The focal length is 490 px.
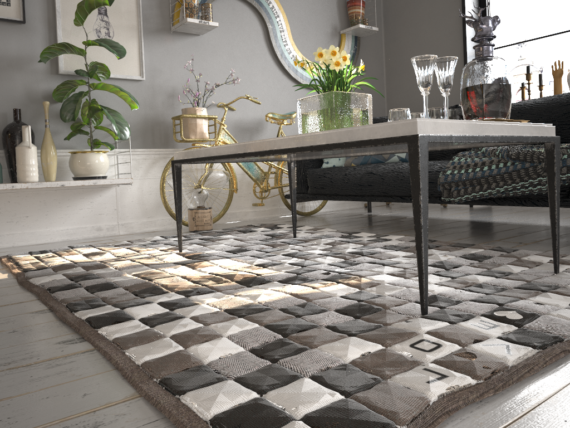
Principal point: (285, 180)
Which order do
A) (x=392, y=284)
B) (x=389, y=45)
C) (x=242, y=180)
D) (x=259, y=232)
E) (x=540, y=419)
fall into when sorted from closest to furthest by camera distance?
1. (x=540, y=419)
2. (x=392, y=284)
3. (x=259, y=232)
4. (x=242, y=180)
5. (x=389, y=45)

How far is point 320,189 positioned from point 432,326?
231 centimetres

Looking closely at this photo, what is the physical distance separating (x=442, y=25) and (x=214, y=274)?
366 cm

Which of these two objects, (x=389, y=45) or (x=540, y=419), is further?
(x=389, y=45)

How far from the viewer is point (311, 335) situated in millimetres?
1092

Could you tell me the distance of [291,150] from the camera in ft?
5.23

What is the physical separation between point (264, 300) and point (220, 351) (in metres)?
0.40

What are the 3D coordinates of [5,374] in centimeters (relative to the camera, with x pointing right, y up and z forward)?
(-57, -40, 101)

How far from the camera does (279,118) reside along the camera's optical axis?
4.02m

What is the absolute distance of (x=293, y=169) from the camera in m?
2.75

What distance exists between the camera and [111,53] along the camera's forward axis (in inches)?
135

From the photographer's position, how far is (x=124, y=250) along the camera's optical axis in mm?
2529

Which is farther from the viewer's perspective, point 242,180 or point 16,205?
point 242,180

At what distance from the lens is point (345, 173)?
328cm

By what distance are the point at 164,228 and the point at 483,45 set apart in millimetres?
2649

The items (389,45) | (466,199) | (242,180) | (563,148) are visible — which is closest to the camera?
(563,148)

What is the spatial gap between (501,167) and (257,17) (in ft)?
8.50

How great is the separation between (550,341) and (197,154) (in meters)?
1.54

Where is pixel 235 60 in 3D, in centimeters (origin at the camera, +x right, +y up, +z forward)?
(-41, 98, 405)

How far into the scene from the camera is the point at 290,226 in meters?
3.30

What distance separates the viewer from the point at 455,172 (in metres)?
2.52

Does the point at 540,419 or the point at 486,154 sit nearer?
the point at 540,419

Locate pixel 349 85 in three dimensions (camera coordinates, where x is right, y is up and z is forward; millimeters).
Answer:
(257, 378, 1966)
